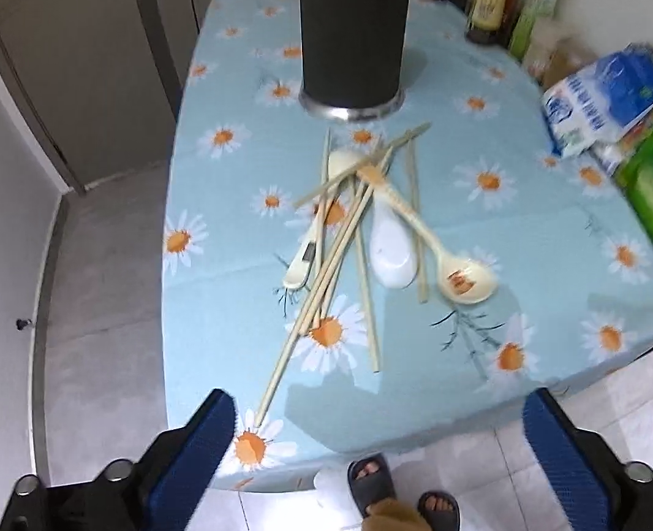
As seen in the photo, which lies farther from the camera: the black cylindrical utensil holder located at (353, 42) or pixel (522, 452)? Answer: Pixel (522, 452)
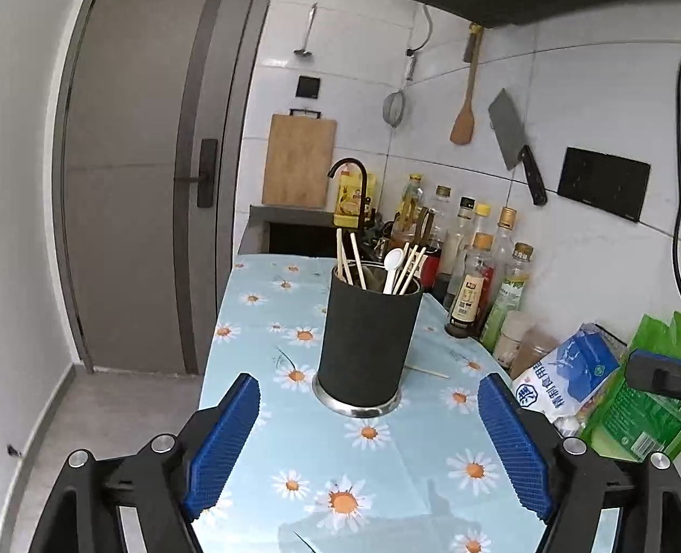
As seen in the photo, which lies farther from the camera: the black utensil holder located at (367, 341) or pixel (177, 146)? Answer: Pixel (177, 146)
